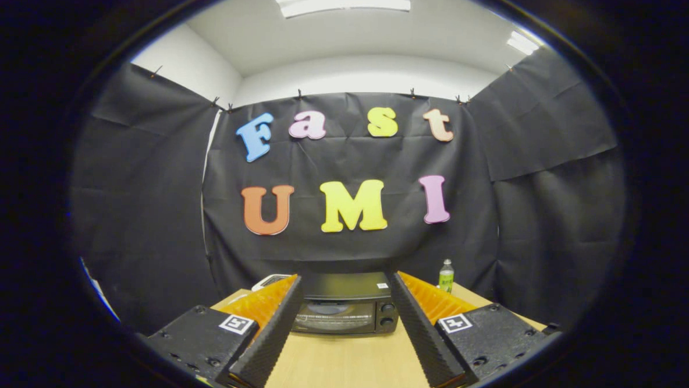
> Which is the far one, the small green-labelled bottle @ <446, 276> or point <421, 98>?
point <421, 98>
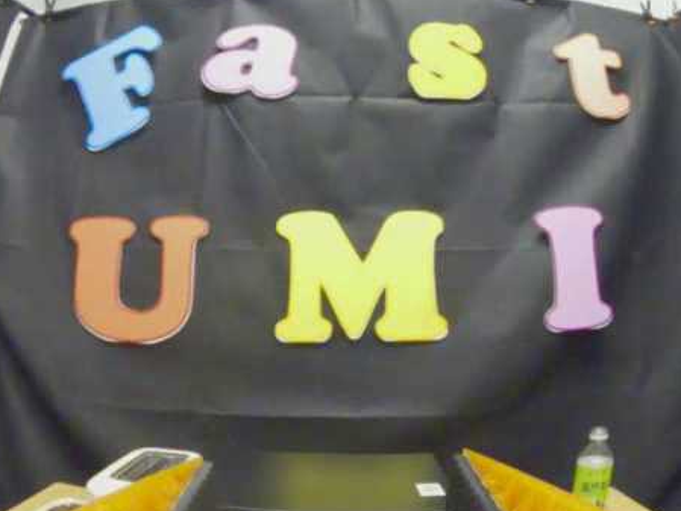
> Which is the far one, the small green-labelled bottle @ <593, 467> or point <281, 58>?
point <281, 58>
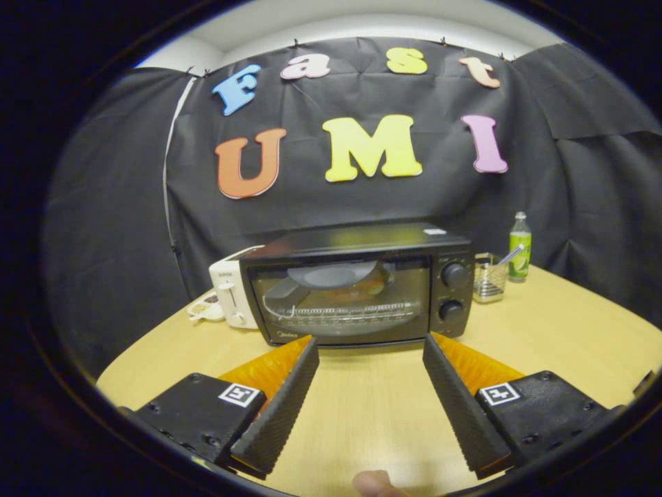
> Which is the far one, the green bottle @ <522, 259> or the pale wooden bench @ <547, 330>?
green bottle
